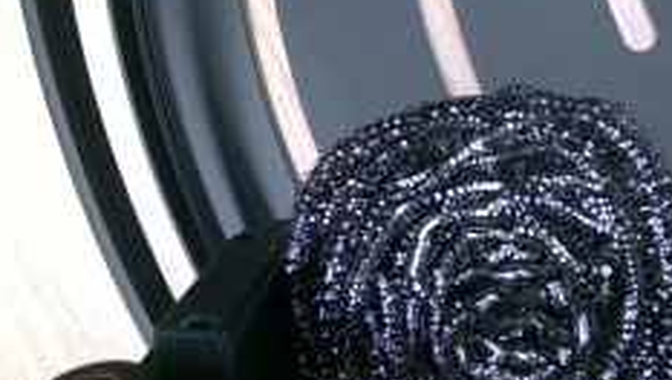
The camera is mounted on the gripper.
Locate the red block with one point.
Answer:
I don't see a red block.
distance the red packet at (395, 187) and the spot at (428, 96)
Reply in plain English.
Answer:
This photo doesn't show any red packet.
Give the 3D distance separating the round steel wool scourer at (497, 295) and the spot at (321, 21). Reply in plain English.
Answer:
I'd say 10.2 cm.
